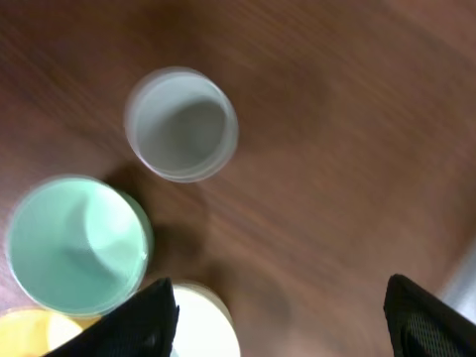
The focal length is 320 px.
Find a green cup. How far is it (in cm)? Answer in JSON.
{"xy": [79, 247], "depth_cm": 32.0}
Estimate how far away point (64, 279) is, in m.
0.30
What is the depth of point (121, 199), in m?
0.28
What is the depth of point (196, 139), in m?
0.32
